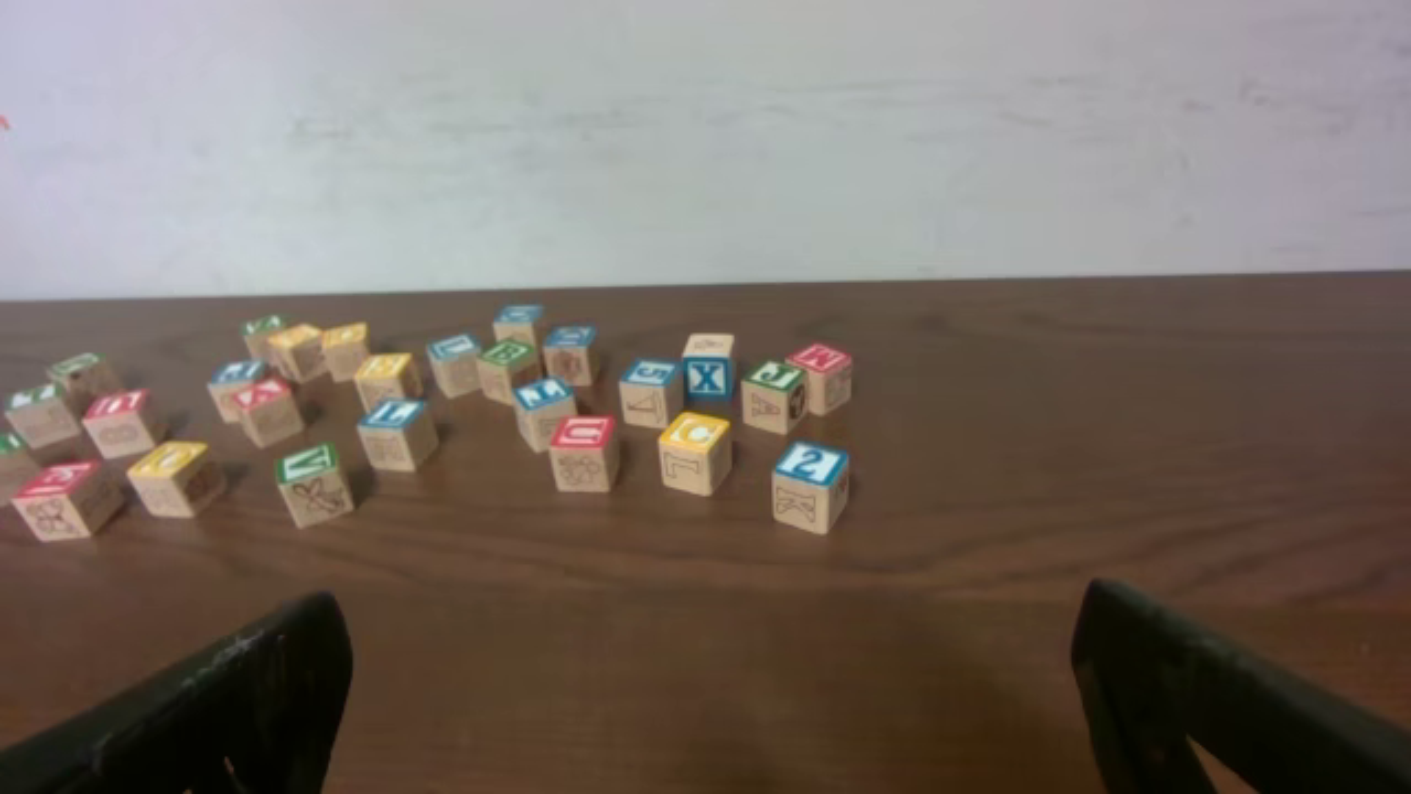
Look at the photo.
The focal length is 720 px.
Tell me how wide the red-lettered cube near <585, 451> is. Approximately 3.5 cm
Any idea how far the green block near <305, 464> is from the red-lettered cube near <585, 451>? Approximately 15.0 cm
